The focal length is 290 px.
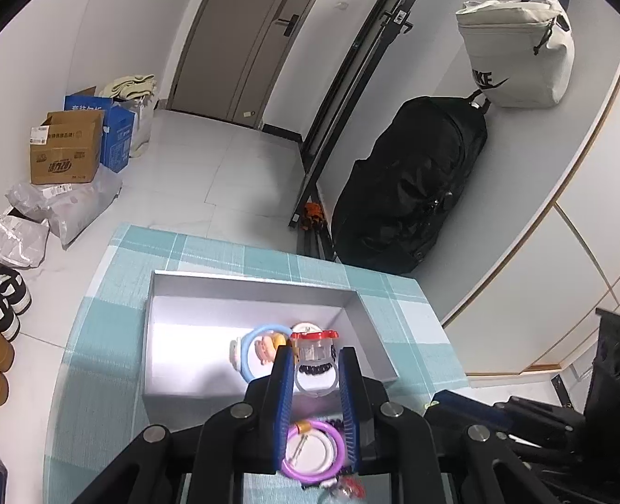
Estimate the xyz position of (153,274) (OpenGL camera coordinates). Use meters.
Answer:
(-0.112, -0.013, -0.183)

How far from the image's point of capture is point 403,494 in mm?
42

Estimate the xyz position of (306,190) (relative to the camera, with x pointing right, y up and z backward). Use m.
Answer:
(-0.012, 0.246, -1.116)

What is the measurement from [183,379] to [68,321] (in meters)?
0.622

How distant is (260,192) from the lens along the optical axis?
4.591ft

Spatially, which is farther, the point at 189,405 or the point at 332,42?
the point at 332,42

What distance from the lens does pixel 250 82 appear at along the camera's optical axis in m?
2.031

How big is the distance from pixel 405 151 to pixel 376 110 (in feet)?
2.231

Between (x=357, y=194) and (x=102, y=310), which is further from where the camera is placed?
(x=357, y=194)

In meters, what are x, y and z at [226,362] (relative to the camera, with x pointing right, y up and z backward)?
(-0.069, -0.090, -0.216)

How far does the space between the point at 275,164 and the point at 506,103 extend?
4.979ft

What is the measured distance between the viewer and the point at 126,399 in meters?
0.154

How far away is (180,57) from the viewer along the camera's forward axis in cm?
174.9

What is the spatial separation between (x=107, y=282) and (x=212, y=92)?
2353 millimetres

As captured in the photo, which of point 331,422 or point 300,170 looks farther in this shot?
point 300,170

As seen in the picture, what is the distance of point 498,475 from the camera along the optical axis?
0.140 ft

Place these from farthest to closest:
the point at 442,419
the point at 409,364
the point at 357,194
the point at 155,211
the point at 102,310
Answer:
the point at 155,211
the point at 357,194
the point at 409,364
the point at 102,310
the point at 442,419

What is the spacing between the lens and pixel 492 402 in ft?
2.810

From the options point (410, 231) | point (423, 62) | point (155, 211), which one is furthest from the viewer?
point (155, 211)

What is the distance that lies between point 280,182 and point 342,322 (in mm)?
1420

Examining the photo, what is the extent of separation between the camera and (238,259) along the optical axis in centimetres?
32.6

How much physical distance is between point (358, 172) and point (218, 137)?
1509mm

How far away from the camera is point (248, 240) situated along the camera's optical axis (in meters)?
1.064
